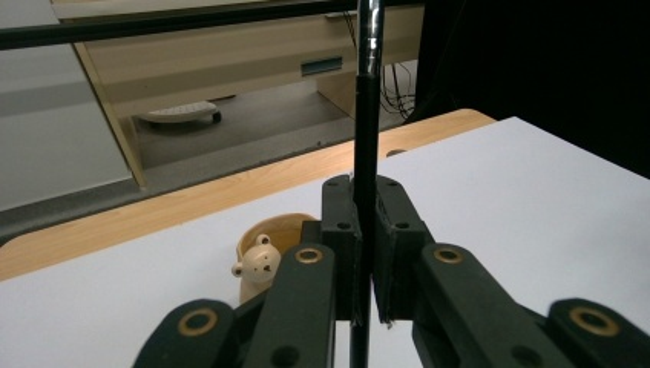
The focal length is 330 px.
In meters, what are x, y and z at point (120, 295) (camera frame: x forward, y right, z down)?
(0.322, -0.200, 0.109)

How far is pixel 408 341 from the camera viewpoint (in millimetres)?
285

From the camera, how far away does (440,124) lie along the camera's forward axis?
633mm

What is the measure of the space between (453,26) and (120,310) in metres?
1.43

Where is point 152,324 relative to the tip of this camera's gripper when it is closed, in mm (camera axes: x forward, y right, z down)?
(185, -166, 120)

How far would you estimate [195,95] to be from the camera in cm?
136.3

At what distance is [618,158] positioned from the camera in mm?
1002

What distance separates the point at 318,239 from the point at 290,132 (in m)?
1.75

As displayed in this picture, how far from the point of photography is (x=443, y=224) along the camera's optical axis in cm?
39.6

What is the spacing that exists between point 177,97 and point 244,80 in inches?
11.14

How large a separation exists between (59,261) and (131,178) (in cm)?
114.1

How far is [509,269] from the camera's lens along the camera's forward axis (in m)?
0.34

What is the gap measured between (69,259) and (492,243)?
0.48 metres

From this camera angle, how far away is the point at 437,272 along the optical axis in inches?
2.63

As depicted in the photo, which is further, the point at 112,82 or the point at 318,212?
the point at 112,82

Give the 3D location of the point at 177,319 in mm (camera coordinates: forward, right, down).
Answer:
(57, -26, 24)

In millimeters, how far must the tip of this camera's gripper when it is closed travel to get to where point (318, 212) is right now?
303

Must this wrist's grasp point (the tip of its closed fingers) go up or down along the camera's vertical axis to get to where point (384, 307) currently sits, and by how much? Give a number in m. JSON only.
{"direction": "down", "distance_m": 0.024}

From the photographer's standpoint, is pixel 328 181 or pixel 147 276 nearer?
pixel 328 181

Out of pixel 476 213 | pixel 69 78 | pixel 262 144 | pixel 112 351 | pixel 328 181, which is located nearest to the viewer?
pixel 328 181

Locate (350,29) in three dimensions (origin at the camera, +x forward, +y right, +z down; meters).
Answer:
(1.518, 0.112, -0.702)

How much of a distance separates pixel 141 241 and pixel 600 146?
4.182ft

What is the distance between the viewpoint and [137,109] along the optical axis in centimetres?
128.4

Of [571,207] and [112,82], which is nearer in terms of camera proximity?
[571,207]

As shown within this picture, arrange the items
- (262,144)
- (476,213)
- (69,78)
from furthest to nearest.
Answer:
(262,144) > (69,78) > (476,213)

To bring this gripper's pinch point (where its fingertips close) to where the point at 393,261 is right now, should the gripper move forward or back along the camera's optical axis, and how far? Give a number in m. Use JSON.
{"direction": "back", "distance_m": 0.033}

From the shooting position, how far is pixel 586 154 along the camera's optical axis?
51.4cm
